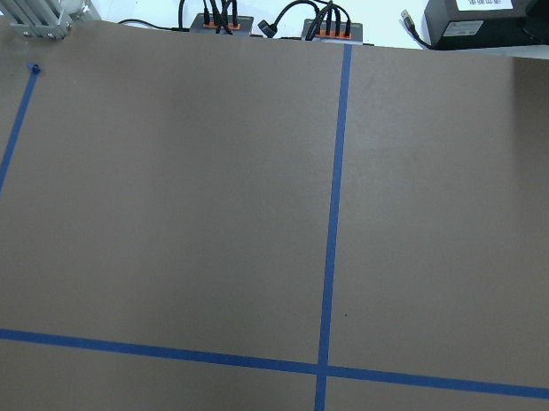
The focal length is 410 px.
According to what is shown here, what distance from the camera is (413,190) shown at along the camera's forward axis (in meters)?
0.475

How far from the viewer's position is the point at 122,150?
1.636ft

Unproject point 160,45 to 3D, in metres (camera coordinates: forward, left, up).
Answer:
(0.542, 0.150, 0.211)

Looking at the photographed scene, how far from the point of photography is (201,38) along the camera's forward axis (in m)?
0.544

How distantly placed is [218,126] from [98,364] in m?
0.298

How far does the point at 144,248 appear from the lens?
1.517 feet

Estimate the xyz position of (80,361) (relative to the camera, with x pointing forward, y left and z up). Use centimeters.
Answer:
(42.8, 20.2, -16.3)

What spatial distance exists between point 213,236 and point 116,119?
0.197m

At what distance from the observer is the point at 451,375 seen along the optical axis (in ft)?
1.363

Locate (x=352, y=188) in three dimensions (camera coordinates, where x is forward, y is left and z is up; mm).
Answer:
(478, -91, 20)

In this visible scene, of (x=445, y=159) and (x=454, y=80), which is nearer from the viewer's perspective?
(x=445, y=159)

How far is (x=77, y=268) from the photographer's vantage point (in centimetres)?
45.7

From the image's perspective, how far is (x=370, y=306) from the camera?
438 mm

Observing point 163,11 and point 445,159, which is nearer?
point 445,159

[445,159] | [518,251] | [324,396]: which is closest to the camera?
[324,396]

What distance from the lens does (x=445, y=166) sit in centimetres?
48.3

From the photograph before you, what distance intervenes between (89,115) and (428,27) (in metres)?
0.525

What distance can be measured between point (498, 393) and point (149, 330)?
36.3cm

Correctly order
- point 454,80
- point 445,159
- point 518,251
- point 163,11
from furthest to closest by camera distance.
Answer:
point 163,11 > point 454,80 > point 445,159 > point 518,251

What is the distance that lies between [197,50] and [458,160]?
35.7 cm

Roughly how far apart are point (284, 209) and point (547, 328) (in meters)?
0.306

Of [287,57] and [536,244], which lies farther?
[287,57]

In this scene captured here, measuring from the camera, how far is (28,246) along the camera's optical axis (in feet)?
1.530
